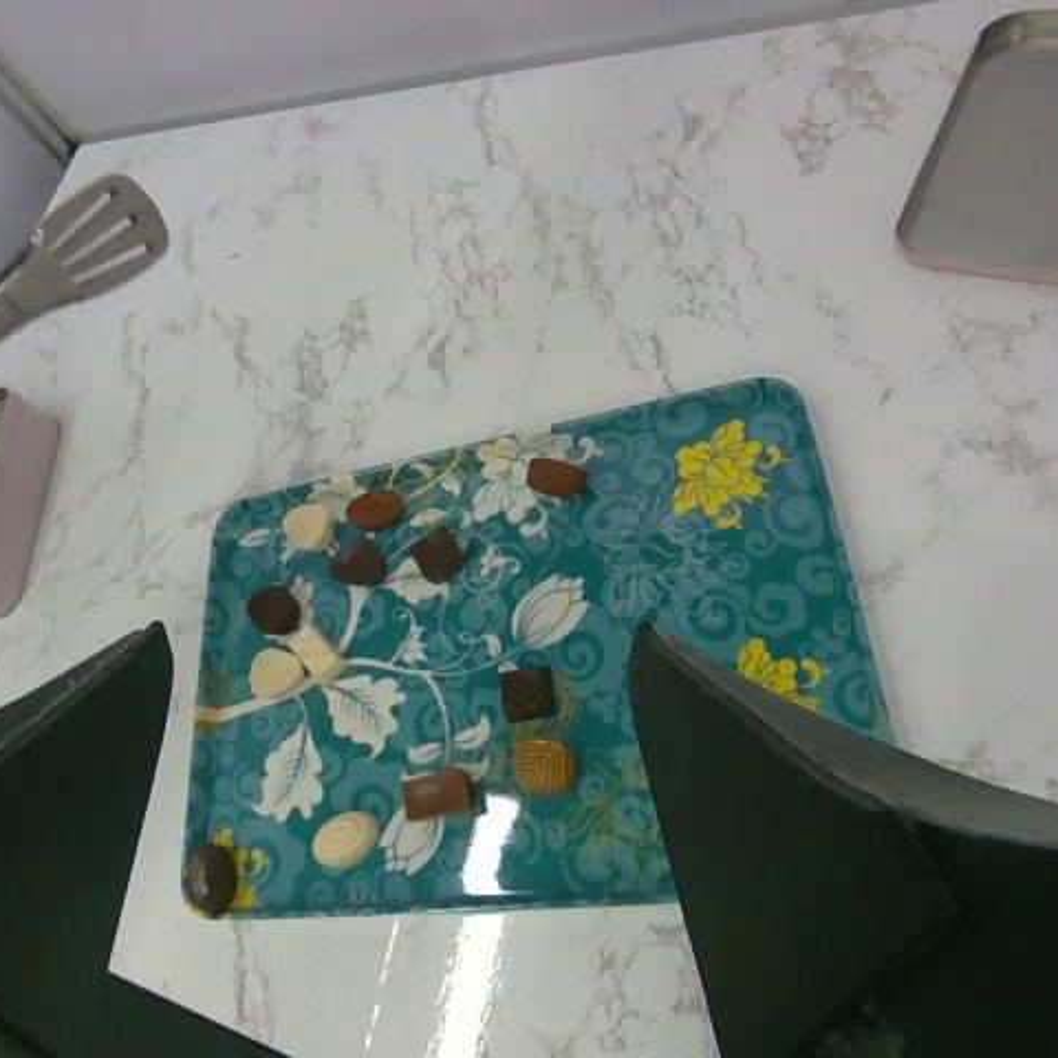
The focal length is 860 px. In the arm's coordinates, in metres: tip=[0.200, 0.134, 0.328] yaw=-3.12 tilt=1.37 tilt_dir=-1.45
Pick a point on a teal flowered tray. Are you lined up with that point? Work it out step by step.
Teal flowered tray: at (702, 530)
Where the gripper would land if lowered vertically: (673, 855)
Offset right in the picture ≈ 0.039 m
Offset up in the picture ≈ 0.163 m
Picture right, in the arm's axes = (cos(yaw), sin(yaw)) = (cos(-3.12), sin(-3.12)) = (-1.000, -0.022)
Picture up, in the arm's axes = (-sin(yaw), cos(yaw)) = (0.022, -1.000)
Move = offset right × picture right + offset up × picture up = 0.039 × (-1.000, -0.022) + 0.163 × (0.022, -1.000) = (-0.035, -0.164) m
Target = tip + move = (0.200, 0.134) + (-0.035, -0.164) = (0.165, -0.030) m
Length of the move = √((-0.035)² + (-0.164)²) = 0.168 m
Lined up (within 0.02 m)? 0.168 ≥ 0.02, so no
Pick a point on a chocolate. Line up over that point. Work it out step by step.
Chocolate: at (433, 794)
Where the gripper would land if lowered vertically: (673, 855)
Offset right in the picture ≈ -0.114 m
Offset up in the picture ≈ 0.034 m
Picture right, in the arm's axes = (cos(yaw), sin(yaw)) = (cos(-3.12), sin(-3.12)) = (-1.000, -0.022)
Picture up, in the arm's axes = (-sin(yaw), cos(yaw)) = (0.022, -1.000)
Move = offset right × picture right + offset up × picture up = -0.114 × (-1.000, -0.022) + 0.034 × (0.022, -1.000) = (0.115, -0.031) m
Target = tip + move = (0.200, 0.134) + (0.115, -0.031) = (0.315, 0.103) m
Length of the move = √(0.115² + (-0.031)²) = 0.119 m
Lined up already (within 0.02 m)? 0.119 ≥ 0.02, so no
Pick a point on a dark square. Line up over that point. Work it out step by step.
Dark square: at (525, 688)
Where the gripper would land if lowered vertically: (673, 855)
Offset right in the picture ≈ -0.061 m
Offset up in the picture ≈ 0.084 m
Picture right, in the arm's axes = (cos(yaw), sin(yaw)) = (cos(-3.12), sin(-3.12)) = (-1.000, -0.022)
Picture up, in the arm's axes = (-sin(yaw), cos(yaw)) = (0.022, -1.000)
Move = offset right × picture right + offset up × picture up = -0.061 × (-1.000, -0.022) + 0.084 × (0.022, -1.000) = (0.063, -0.083) m
Target = tip + move = (0.200, 0.134) + (0.063, -0.083) = (0.263, 0.051) m
Length of the move = √(0.063² + (-0.083)²) = 0.104 m
Lined up already (within 0.02 m)? 0.104 ≥ 0.02, so no
